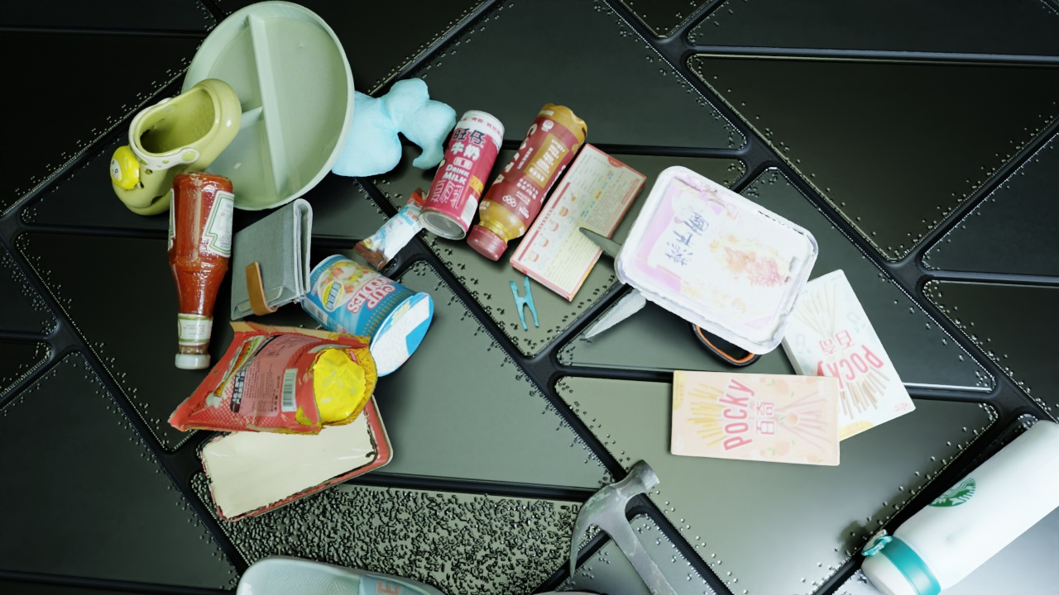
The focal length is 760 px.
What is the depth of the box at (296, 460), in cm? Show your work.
Opposite edges: (208, 484), (388, 435)
Actual span: about 18.6 cm
Apparent span = sqrt((388 - 208)^2 + (484 - 435)^2) = 187 px
Distance = focal length * actual span / apparent span = 760 * 18.6 / 187 = 75.6 cm
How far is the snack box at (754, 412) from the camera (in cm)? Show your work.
Opposite edges: (670, 414), (838, 422)
Actual span: about 16.5 cm
Apparent span = sqrt((838 - 670)^2 + (422 - 414)^2) = 168 px
Distance = focal length * actual span / apparent span = 760 * 16.5 / 168 = 74.6 cm
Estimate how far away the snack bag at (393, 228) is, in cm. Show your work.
Opposite edges: (425, 196), (363, 258)
Actual span: about 9.4 cm
Apparent span = sqrt((425 - 363)^2 + (258 - 196)^2) = 88 px
Distance = focal length * actual span / apparent span = 760 * 9.4 / 88 = 81.2 cm
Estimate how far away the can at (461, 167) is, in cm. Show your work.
Opposite edges: (487, 112), (439, 237)
Actual span: about 14.2 cm
Apparent span = sqrt((487 - 439)^2 + (237 - 112)^2) = 134 px
Distance = focal length * actual span / apparent span = 760 * 14.2 / 134 = 80.5 cm
